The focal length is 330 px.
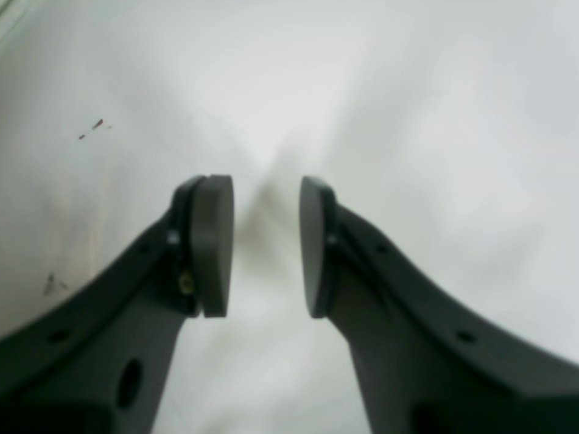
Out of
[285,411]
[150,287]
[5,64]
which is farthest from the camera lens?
[5,64]

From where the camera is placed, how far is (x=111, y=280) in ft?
0.226

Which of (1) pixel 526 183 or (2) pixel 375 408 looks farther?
(1) pixel 526 183

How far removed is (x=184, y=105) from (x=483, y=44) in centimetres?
20.3

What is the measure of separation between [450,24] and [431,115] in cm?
7.2

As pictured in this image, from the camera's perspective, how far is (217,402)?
17.9 centimetres

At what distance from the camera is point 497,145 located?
203 mm

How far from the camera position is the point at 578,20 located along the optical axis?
0.728 ft

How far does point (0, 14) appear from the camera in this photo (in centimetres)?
29.2

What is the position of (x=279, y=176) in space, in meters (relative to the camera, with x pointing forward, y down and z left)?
(0.211, -0.025, 0.007)

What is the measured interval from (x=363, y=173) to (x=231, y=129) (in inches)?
3.65

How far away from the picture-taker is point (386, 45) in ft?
0.761

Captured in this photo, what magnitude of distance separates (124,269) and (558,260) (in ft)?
0.676

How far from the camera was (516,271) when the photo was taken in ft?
0.595

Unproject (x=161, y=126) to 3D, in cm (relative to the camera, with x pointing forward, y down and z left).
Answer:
(23.3, -6.5, 9.2)

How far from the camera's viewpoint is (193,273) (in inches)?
3.47

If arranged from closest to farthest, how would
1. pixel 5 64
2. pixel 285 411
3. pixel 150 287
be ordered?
1. pixel 150 287
2. pixel 285 411
3. pixel 5 64

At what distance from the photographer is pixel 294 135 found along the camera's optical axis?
21.9 centimetres

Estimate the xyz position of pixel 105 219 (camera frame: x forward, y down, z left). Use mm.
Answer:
(218, 2, 126)

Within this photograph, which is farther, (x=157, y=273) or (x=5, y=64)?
(x=5, y=64)

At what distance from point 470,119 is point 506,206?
0.057 m

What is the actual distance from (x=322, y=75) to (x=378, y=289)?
0.195 meters

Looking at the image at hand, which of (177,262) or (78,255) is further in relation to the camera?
(78,255)
